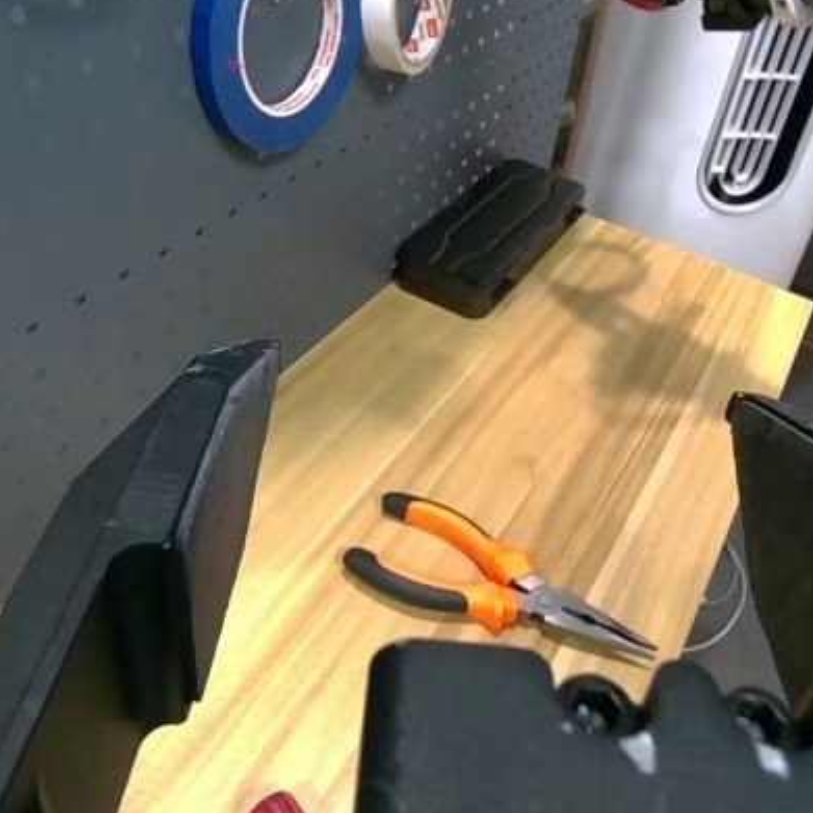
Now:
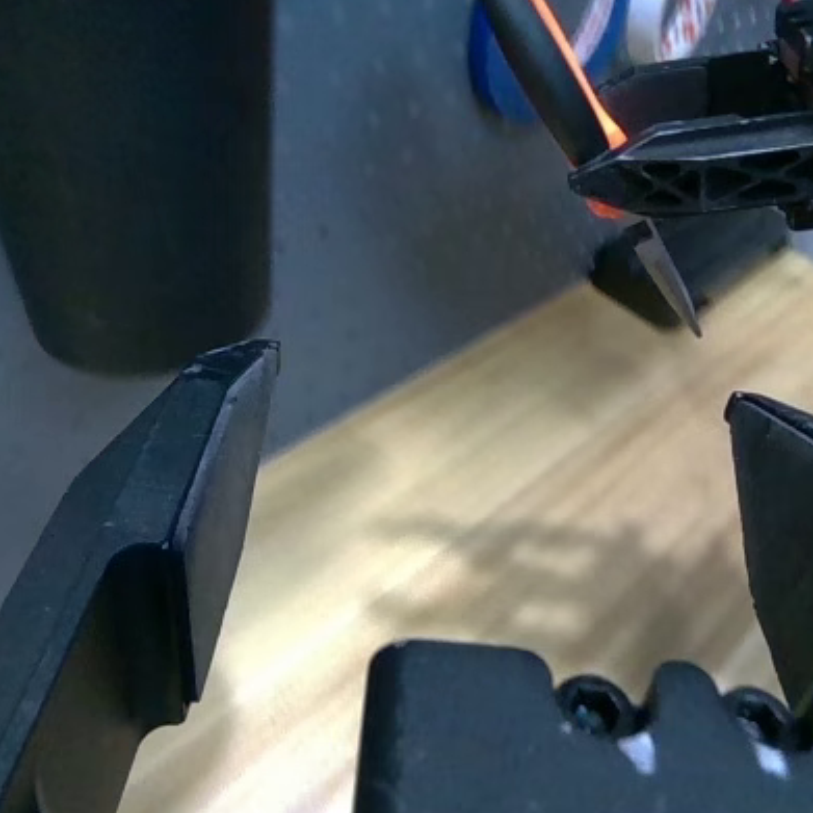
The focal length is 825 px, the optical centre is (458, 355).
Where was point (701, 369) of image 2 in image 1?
[513, 350]
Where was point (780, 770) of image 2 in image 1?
on the gripper
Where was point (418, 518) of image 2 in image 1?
hidden
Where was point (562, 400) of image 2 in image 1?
[381, 407]
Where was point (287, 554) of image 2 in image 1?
hidden
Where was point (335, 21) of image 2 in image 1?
[30, 90]
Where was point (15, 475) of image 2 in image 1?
out of view
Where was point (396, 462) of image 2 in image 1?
hidden
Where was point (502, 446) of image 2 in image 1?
[327, 466]
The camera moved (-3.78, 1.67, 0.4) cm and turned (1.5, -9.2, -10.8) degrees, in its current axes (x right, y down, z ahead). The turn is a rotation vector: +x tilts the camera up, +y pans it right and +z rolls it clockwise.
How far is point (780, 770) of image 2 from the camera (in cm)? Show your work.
Same point in image 1: it moves with the camera, so can't triangulate
Depth by eye: about 5.8 cm
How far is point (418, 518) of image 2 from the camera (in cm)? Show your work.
Same point in image 1: hidden, so can't triangulate
Depth by eye: about 45.0 cm
